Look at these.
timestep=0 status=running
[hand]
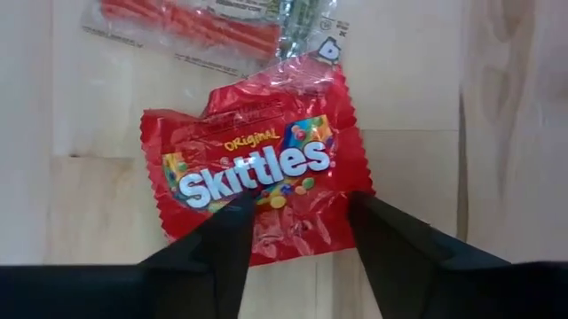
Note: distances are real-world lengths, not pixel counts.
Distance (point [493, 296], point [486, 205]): 2.8 in
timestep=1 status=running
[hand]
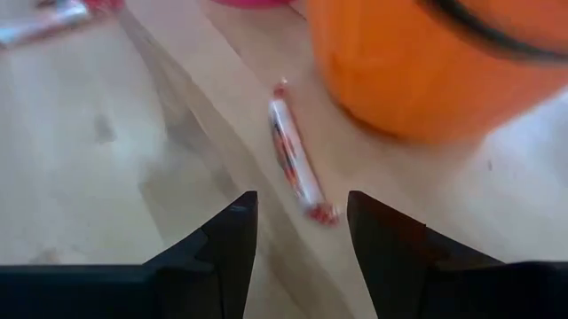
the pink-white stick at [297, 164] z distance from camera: 5.9 in
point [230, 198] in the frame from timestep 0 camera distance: 3.8 in
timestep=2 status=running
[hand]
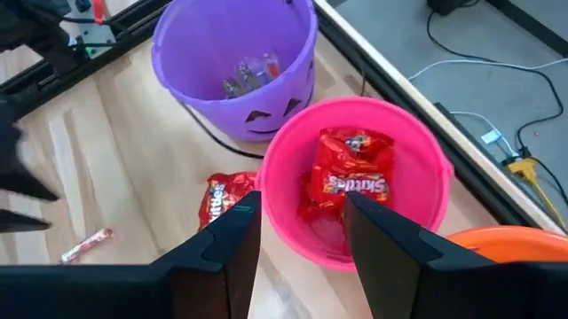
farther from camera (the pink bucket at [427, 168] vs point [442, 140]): Point [442, 140]
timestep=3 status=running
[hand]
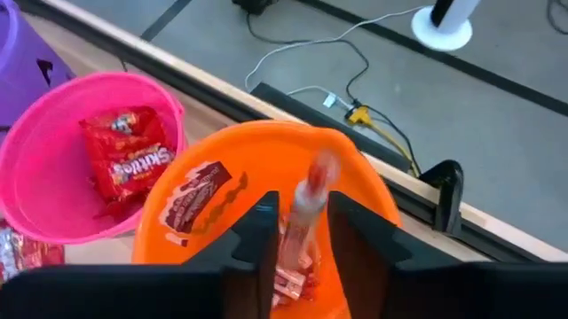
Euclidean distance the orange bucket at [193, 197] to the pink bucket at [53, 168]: 5.8 in
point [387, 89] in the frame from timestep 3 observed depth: 52.6 in
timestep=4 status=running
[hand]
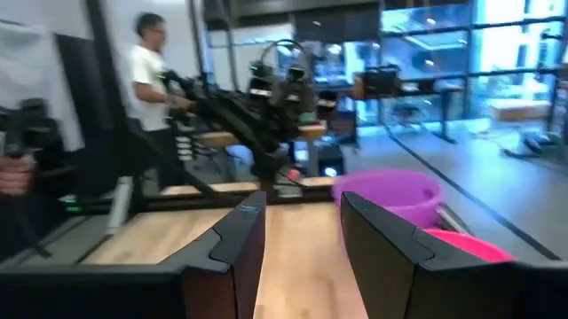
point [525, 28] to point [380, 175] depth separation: 113.7 in
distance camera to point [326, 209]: 30.3 in
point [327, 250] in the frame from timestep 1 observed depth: 5.2 in
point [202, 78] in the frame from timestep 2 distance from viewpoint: 15.0 in
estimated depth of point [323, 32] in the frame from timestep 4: 143.5 in
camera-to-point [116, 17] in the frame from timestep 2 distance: 20.0 in
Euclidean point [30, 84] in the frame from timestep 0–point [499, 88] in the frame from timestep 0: 6.5 in
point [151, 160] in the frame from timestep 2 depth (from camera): 16.2 in
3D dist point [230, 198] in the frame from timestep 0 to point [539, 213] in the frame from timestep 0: 4.3 in
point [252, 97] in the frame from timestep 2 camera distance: 10.2 in
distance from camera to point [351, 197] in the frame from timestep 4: 3.9 in
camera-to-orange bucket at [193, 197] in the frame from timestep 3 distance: 8.7 in
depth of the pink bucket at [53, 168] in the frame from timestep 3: 10.3 in
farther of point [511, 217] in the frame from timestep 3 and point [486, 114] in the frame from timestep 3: Point [486, 114] in the frame from timestep 3
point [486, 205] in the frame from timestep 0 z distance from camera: 4.1 in
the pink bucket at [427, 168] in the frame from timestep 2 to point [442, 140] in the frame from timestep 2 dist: 4.4 in
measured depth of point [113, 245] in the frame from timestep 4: 26.8 in
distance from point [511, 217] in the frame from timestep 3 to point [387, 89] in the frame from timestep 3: 28.1 in
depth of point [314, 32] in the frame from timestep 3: 58.2 in
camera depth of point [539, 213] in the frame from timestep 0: 4.0 in
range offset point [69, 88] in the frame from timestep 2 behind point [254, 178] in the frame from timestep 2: 5.2 in
